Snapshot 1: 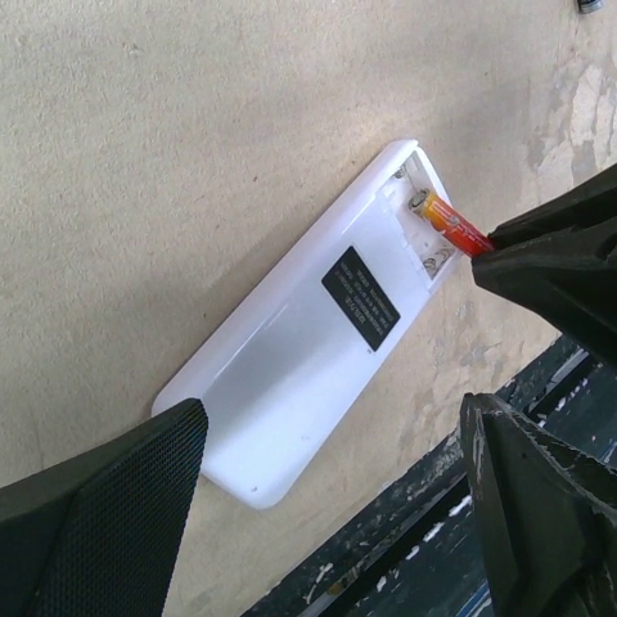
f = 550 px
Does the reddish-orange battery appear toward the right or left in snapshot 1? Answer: right
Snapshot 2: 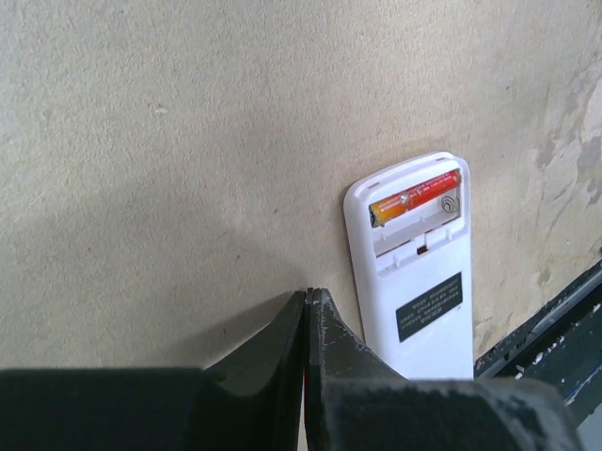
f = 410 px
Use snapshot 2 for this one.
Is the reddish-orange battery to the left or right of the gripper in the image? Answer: right
